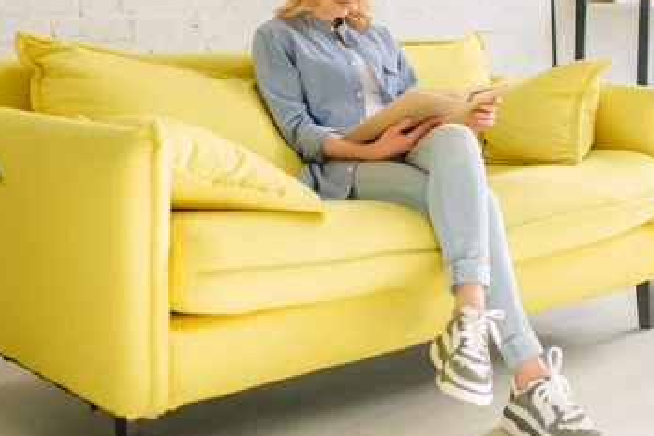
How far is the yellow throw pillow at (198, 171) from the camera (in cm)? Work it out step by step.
Endpoints: (100, 120), (301, 184)
Physical span ≈ 37.3 cm
Apparent span = √((301 − 100)² + (184 − 120)²) = 211 px
Focal length ≈ 1100 px
Depth = focal length × physical span ÷ apparent span = 1100 × 37.3 ÷ 211 = 194.5 cm
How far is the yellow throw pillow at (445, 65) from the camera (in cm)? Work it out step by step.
Endpoints: (401, 48), (486, 48)
Physical span ≈ 23.2 cm
Apparent span = 486 − 401 = 85 px
Depth = focal length × physical span ÷ apparent span = 1100 × 23.2 ÷ 85 = 300.2 cm
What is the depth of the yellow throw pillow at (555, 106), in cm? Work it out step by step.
Endpoints: (482, 134), (594, 134)
Physical span ≈ 28.2 cm
Apparent span = 594 − 482 = 112 px
Depth = focal length × physical span ÷ apparent span = 1100 × 28.2 ÷ 112 = 277.0 cm
